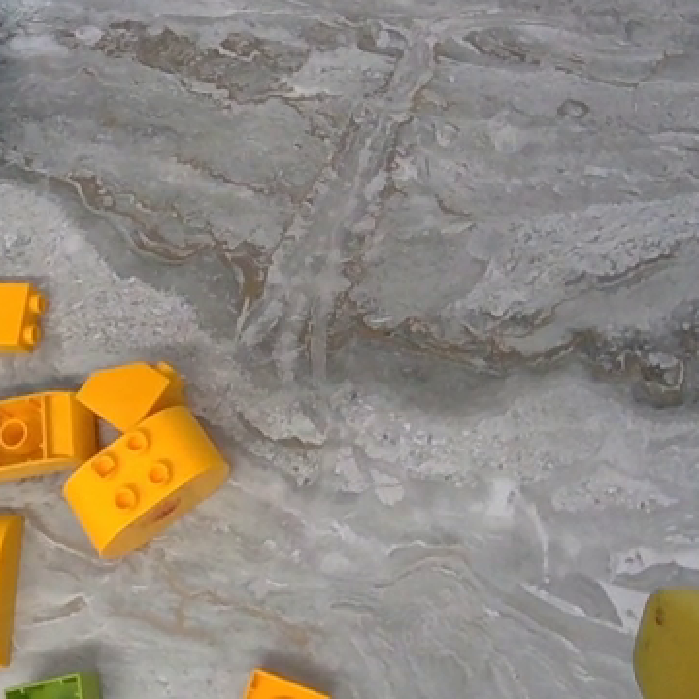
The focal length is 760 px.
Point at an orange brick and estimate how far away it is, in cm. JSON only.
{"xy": [32, 433], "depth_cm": 33.3}
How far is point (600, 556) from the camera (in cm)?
29.7
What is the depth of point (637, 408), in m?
0.315
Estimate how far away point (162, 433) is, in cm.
30.3
